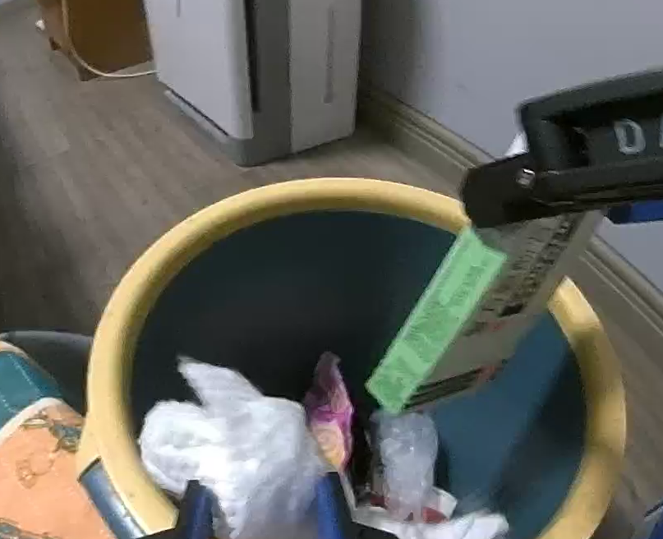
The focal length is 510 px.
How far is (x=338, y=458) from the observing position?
0.340 m

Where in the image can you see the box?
(447, 312)

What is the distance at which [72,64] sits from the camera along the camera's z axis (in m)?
1.246

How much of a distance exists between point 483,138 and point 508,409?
536 mm

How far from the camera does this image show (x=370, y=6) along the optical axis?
0.804 metres

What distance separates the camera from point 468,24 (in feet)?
2.189

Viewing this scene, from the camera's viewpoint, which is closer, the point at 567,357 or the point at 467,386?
the point at 467,386

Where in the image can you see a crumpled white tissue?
[250, 460]

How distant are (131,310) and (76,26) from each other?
1.138 metres

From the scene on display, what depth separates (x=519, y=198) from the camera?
0.130 metres

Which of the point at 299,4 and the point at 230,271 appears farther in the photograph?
the point at 299,4

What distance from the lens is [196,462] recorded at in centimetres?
11.2

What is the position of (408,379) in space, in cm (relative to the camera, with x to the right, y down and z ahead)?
(3.0, 4.0, 18.6)

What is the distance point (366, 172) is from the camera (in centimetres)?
82.8

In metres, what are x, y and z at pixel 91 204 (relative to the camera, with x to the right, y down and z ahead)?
(-0.374, -0.117, 0.738)

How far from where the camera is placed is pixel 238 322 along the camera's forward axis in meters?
0.328

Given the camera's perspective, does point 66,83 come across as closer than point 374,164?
No

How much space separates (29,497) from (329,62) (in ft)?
2.483

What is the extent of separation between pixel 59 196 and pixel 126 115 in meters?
0.295
